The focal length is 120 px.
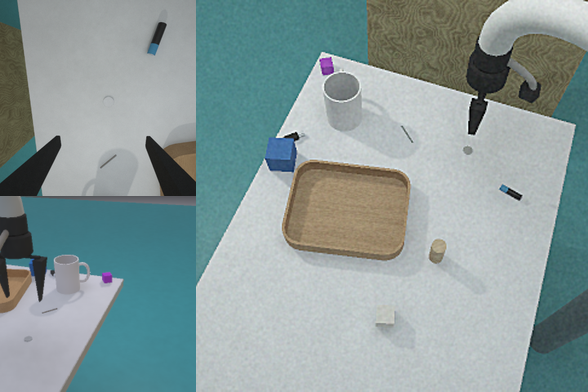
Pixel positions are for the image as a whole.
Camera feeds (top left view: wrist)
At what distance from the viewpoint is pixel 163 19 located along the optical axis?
19.3 centimetres

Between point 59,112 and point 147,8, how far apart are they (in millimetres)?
247

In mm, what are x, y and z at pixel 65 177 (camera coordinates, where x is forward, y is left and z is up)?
(302, 78, -193)

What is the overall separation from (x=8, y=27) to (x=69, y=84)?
24.97 inches

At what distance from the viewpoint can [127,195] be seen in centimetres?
30.2

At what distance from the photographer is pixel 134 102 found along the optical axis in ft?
0.774

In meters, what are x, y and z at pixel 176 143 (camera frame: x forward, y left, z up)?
(0.252, -0.173, -0.101)

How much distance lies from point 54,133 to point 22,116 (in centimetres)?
60.8

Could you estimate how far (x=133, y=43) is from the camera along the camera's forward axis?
0.208m

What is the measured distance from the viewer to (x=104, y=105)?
0.244 m

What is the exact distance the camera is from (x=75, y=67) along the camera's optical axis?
22.9 centimetres

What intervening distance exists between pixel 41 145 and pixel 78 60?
0.673ft

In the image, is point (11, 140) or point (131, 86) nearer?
point (131, 86)

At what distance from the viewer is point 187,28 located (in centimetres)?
19.3

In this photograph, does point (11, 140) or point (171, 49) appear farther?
point (11, 140)

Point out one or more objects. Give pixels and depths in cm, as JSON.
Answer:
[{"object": "battery", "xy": [156, 38], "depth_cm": 19.0}]

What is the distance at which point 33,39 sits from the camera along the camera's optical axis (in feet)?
0.733
